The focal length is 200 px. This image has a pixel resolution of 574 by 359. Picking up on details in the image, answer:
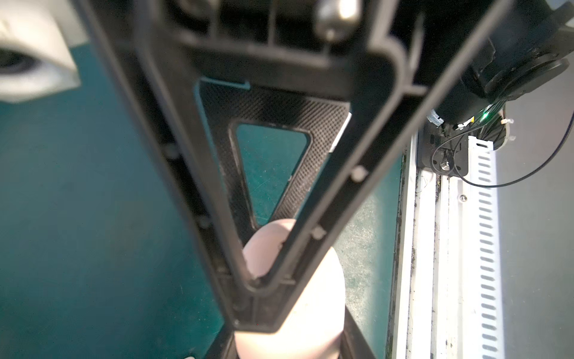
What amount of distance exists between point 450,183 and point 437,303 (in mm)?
157

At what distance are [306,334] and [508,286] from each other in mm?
354

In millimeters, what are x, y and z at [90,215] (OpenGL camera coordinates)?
(-251, -18, -263)

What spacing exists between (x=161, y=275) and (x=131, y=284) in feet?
0.118

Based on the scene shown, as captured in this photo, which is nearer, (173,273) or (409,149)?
(173,273)

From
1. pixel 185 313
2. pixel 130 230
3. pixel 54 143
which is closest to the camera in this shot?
pixel 185 313

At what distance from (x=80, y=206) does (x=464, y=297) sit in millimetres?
512

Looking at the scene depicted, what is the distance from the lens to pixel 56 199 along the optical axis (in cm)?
26.6

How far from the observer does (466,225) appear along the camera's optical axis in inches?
11.08

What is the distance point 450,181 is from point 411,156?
64 millimetres

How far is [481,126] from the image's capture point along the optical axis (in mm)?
311

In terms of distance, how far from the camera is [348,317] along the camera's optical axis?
74 mm

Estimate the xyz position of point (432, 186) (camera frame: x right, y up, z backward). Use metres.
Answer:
(0.221, 0.018, -0.295)

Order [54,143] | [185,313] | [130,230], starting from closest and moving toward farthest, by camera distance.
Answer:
1. [185,313]
2. [130,230]
3. [54,143]

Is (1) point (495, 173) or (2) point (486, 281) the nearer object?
(2) point (486, 281)

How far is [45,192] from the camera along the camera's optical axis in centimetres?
26.8

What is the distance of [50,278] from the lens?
0.243 m

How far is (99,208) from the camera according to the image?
266mm

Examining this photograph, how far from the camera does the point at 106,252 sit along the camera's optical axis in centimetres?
25.3

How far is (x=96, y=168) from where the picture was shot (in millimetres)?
279

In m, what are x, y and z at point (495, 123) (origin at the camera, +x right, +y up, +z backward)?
(0.336, 0.113, -0.318)

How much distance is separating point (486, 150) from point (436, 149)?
0.303 ft
